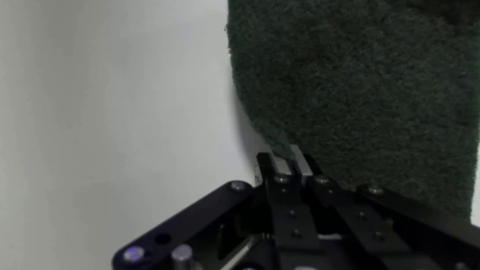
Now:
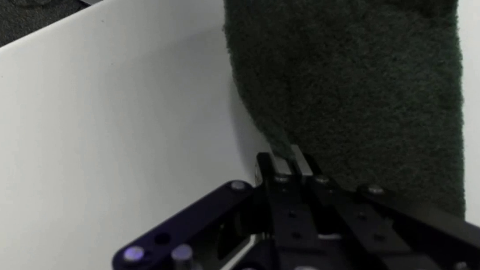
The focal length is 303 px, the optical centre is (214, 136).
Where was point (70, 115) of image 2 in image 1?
out of view
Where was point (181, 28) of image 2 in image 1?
out of view
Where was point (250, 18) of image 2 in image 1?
moved
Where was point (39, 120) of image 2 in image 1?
out of view
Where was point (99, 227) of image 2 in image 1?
out of view
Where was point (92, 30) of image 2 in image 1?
out of view
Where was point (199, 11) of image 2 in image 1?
out of view
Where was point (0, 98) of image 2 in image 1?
out of view
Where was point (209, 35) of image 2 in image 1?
out of view
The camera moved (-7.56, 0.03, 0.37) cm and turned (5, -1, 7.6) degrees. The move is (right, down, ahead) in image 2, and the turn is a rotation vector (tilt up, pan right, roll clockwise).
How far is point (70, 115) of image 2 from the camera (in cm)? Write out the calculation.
In image 1: out of view, so can't triangulate
Depth by eye ≈ 19.8 cm
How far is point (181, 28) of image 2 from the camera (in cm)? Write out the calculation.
In image 1: out of view, so can't triangulate
Depth by eye ≈ 17.5 cm
